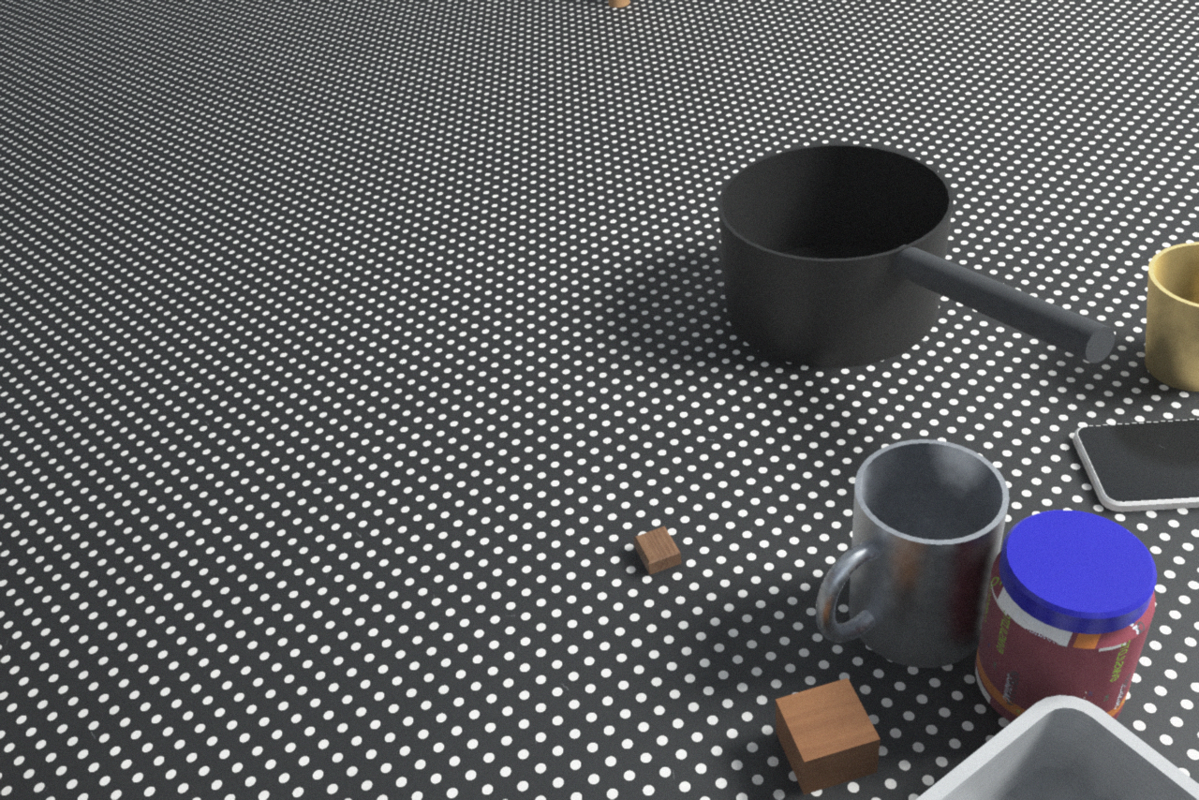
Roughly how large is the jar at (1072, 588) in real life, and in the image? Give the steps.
Physical size: about 9.0 cm
Endpoints: (1054, 695), (1086, 512)
Size in pixels = sqrt((1086 - 1054)^2 + (695 - 512)^2) = 186 px
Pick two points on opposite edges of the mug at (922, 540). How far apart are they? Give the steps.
Physical size: about 12.4 cm
Endpoints: (885, 658), (954, 444)
Size in pixels = sqrt((954 - 885)^2 + (658 - 444)^2) = 225 px
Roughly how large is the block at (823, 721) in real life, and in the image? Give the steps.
Physical size: about 4.8 cm
Endpoints: (813, 687), (842, 782)
Size in pixels = sqrt((842 - 813)^2 + (782 - 687)^2) = 99 px
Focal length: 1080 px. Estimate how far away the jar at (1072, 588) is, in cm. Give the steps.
Depth = focal length * physical size / size in pixels = 1080 * 9.0 / 186 = 52.3 cm
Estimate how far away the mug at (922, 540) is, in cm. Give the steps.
Depth = focal length * physical size / size in pixels = 1080 * 12.4 / 225 = 59.5 cm
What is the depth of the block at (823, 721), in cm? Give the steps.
Depth = focal length * physical size / size in pixels = 1080 * 4.8 / 99 = 52.4 cm
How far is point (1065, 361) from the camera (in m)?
0.775
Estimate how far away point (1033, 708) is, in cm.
50.8
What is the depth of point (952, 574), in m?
0.545
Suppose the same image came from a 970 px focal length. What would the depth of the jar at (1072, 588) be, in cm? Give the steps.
Depth = focal length * physical size / size in pixels = 970 * 9.0 / 186 = 46.9 cm
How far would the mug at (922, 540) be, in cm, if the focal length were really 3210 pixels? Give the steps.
Depth = focal length * physical size / size in pixels = 3210 * 12.4 / 225 = 176.9 cm
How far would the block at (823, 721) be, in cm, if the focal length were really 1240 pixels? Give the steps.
Depth = focal length * physical size / size in pixels = 1240 * 4.8 / 99 = 60.1 cm
